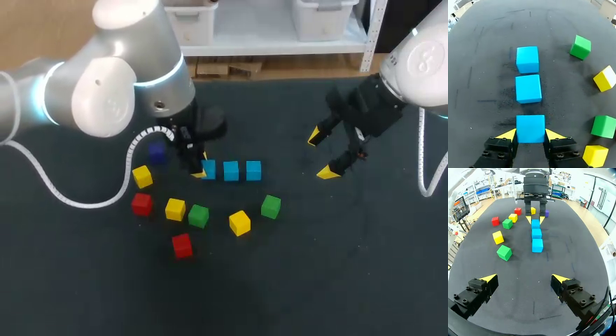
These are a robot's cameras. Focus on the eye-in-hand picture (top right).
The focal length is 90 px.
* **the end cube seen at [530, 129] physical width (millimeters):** 32
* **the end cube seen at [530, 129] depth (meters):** 0.099
